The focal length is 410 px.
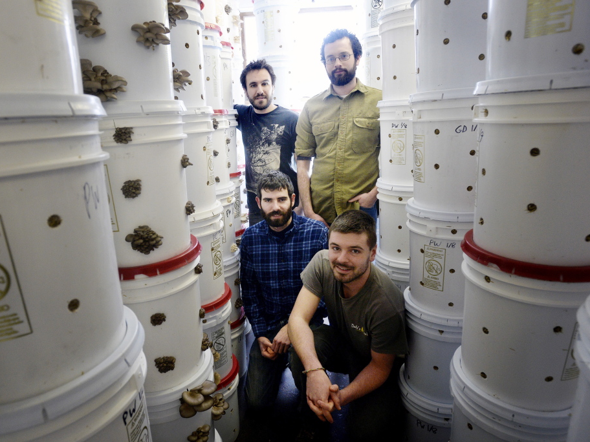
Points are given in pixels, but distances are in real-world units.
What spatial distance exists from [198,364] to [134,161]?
83 centimetres

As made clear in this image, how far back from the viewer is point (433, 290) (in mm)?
1778

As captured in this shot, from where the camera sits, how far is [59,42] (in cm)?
79

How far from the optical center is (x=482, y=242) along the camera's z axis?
1207mm

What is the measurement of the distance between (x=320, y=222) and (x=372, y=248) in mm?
669

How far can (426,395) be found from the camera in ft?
6.16

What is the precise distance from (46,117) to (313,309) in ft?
4.94

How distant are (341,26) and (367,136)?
118 inches

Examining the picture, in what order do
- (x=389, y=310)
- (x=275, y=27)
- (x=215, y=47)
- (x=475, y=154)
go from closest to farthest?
1. (x=475, y=154)
2. (x=389, y=310)
3. (x=215, y=47)
4. (x=275, y=27)

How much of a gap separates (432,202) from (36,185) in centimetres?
141

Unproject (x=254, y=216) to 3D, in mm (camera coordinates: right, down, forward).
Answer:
(-325, -39, 3290)

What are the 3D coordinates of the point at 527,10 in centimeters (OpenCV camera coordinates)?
(57, -51, 100)

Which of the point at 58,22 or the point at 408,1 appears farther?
the point at 408,1

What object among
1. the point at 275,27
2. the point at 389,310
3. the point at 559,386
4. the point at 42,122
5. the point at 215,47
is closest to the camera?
the point at 42,122

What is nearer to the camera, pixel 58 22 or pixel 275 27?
pixel 58 22

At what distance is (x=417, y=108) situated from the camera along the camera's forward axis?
1668 mm

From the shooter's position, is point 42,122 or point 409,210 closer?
point 42,122

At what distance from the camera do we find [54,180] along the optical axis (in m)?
0.77

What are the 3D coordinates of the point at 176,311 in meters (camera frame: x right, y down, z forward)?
(-0.43, 0.33, 1.49)

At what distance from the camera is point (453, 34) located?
4.91 feet

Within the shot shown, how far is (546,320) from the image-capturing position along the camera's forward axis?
3.64 feet

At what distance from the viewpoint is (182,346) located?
1528 millimetres

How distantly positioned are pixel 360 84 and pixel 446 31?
128 centimetres
